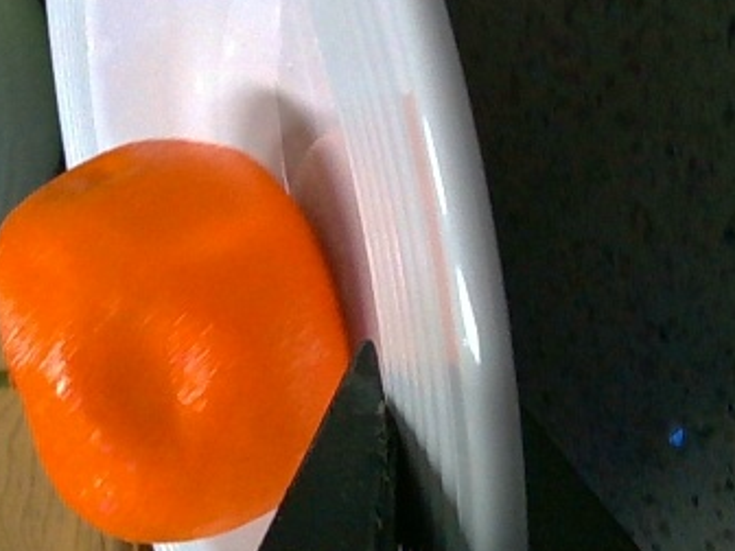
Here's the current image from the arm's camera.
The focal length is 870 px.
Does a rightward nudge carry the orange at x=167, y=307 toward the centre or away from the centre of the image?
A. away from the centre
B. toward the centre

B

Suppose the orange at x=167, y=307 and a cup placed at the exact middle of the image trade positions. Which way does the orange at x=167, y=307 travel, left or right?
A. left
B. right

B

